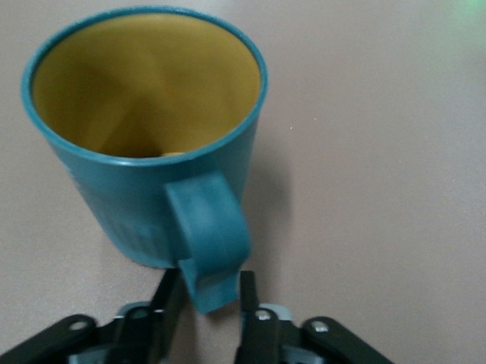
the cup distance from lens ... 16.2 cm.
the handle distance from lens ... 10.0 cm.
the handle est. width ... 1.9 cm.
